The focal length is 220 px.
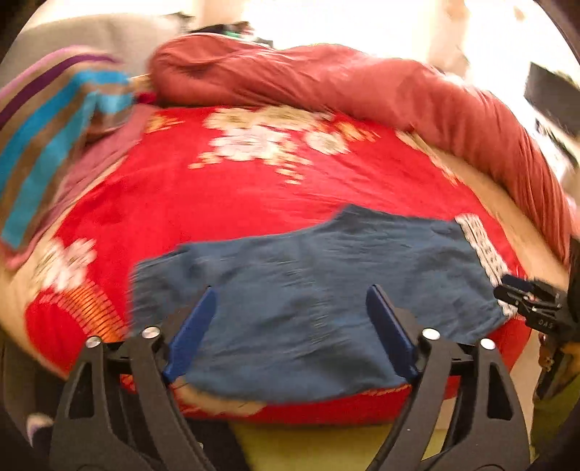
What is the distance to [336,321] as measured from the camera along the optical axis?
195 mm

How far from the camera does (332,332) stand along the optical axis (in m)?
0.187

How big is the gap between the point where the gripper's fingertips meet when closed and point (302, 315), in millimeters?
78

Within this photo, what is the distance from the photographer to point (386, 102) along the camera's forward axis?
57.0cm

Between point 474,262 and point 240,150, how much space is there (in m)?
0.468

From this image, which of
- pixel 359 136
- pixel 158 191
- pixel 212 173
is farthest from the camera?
pixel 359 136

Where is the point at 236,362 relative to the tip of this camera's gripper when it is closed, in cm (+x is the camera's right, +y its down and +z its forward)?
(-3.9, 6.3, 1.3)

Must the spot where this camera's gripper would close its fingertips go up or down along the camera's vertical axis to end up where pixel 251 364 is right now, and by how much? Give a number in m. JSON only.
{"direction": "down", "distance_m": 0.066}

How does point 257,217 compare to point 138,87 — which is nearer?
point 257,217

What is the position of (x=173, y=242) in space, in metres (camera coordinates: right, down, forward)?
(-0.143, 0.014, 0.251)

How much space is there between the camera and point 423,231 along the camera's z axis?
0.299 meters

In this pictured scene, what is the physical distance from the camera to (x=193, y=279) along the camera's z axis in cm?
17.1

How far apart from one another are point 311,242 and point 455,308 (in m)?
0.200

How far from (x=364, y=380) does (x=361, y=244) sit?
16.2 cm

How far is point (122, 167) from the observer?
1.178 feet

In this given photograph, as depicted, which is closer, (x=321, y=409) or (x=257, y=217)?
(x=321, y=409)

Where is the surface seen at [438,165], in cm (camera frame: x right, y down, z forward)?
(40.9, -18.3, 49.3)

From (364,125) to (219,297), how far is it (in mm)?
620

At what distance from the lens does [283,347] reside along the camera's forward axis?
0.561 ft

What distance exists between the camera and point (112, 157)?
40.5 centimetres

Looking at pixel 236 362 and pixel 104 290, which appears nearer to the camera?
pixel 236 362

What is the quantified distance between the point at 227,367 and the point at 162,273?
0.091 metres

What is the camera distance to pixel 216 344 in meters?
0.149

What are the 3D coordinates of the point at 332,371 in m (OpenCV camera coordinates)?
(0.037, 0.119, 0.162)

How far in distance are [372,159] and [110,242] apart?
0.525m

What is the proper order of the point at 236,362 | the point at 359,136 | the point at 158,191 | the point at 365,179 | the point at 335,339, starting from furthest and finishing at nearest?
the point at 359,136 → the point at 365,179 → the point at 158,191 → the point at 335,339 → the point at 236,362

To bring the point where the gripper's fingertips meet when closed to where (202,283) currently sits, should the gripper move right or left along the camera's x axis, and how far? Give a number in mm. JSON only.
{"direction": "left", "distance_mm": 71}
